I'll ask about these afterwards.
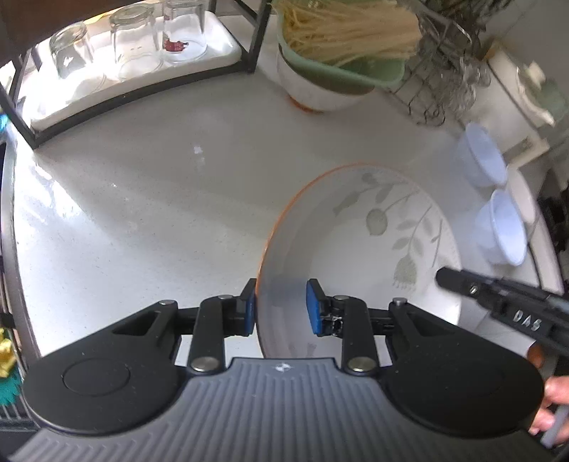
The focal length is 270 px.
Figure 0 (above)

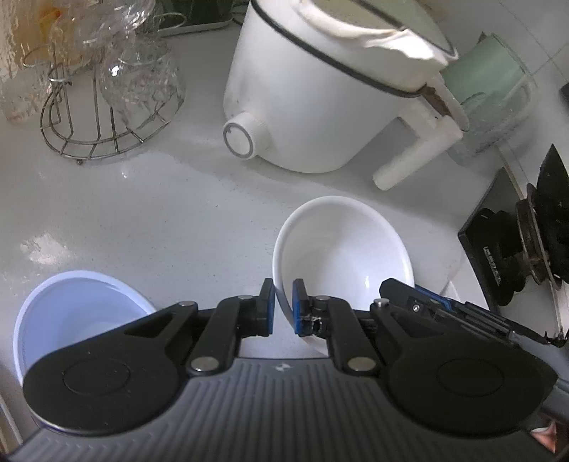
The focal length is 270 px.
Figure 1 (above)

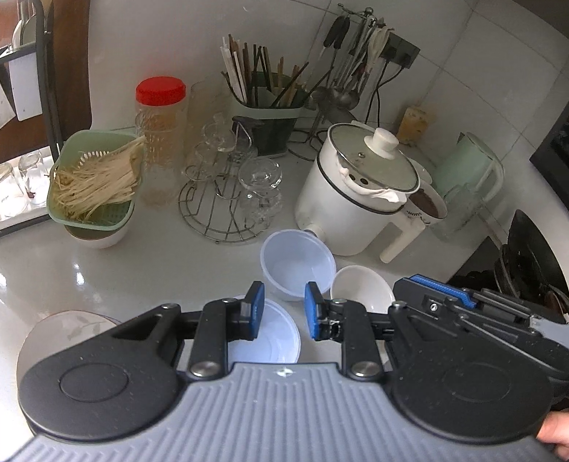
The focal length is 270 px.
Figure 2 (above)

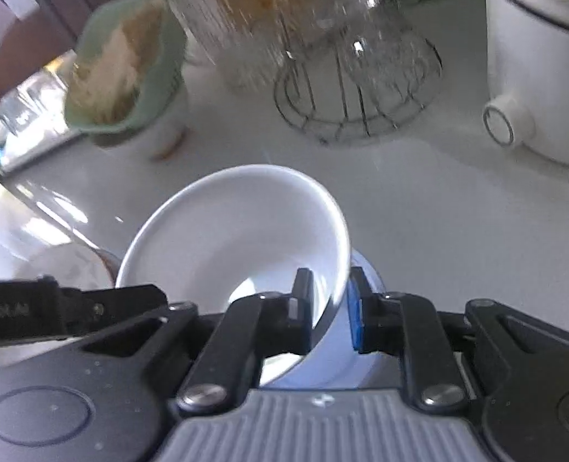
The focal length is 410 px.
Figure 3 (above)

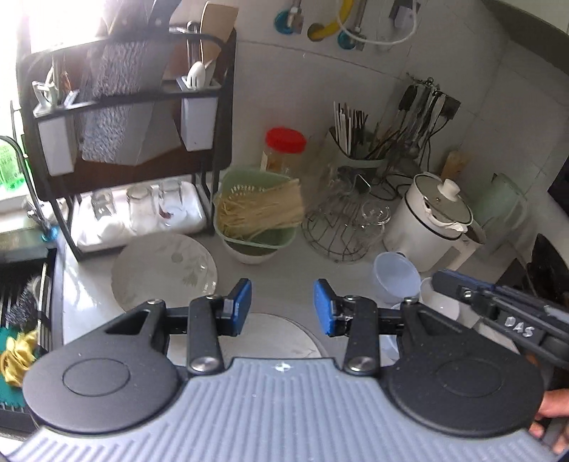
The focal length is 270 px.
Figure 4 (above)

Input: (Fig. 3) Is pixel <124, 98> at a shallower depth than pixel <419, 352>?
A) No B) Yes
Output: A
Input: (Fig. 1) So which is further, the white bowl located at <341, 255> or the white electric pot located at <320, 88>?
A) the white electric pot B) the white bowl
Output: B
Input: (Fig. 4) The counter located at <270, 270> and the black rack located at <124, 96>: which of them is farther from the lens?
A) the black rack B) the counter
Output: B
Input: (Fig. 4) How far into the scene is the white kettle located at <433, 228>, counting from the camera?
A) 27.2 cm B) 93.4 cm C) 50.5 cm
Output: C
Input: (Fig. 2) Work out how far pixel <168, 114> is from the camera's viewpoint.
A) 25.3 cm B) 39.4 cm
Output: B
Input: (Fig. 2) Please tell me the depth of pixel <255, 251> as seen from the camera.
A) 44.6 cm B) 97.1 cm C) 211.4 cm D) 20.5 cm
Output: A
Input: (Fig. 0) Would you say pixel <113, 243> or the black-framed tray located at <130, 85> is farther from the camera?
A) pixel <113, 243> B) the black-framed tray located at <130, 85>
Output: B
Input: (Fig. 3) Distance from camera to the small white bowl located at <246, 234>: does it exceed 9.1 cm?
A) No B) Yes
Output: B
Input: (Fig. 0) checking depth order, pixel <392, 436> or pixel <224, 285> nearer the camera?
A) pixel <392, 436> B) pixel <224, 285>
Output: A
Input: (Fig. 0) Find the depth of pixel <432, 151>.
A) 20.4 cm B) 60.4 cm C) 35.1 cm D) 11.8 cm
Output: C
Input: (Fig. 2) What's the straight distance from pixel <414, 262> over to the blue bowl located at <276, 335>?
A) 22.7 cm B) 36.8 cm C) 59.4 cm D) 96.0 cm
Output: B
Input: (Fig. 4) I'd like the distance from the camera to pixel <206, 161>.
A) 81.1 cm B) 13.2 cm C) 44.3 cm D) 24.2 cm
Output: C
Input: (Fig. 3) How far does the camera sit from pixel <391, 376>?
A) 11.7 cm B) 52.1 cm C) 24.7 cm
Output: C
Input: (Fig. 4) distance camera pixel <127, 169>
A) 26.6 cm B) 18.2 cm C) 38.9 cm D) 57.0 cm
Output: C
